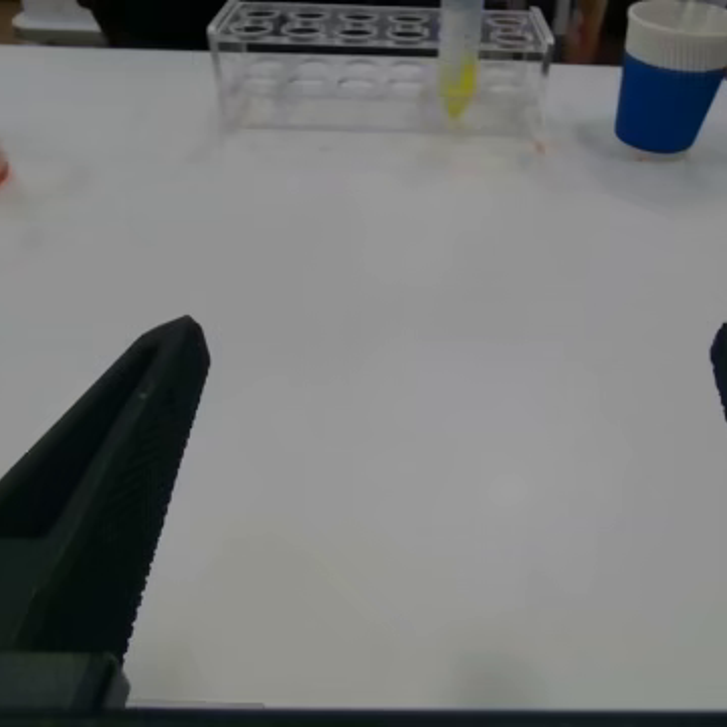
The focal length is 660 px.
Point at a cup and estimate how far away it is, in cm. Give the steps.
Pixel: (683, 33)
Endpoints: (623, 73), (719, 84)
Size in the image = √((719 - 623)² + (84 - 73)²) = 97 px
Actual size ≈ 6.4 cm
Distance = focal length · actual size / size in the image = 660 · 6.4 / 97 = 43.5 cm
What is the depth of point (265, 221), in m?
0.408
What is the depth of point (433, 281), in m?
0.368
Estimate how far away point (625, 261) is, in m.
0.388
